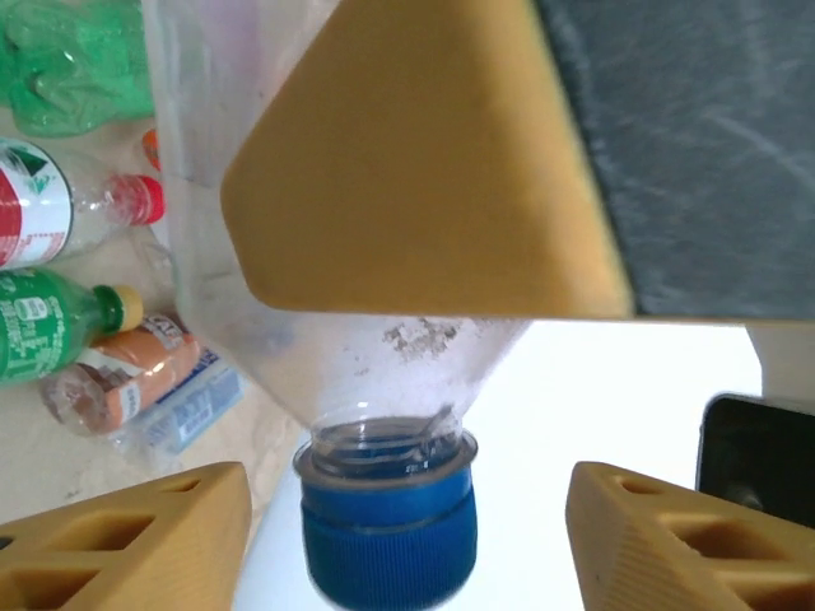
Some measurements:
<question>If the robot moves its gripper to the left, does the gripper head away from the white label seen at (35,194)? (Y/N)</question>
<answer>N</answer>
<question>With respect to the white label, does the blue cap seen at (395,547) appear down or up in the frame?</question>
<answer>Down</answer>
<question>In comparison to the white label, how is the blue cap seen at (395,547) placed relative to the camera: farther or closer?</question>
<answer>Closer</answer>
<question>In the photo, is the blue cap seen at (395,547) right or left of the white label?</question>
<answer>Right</answer>
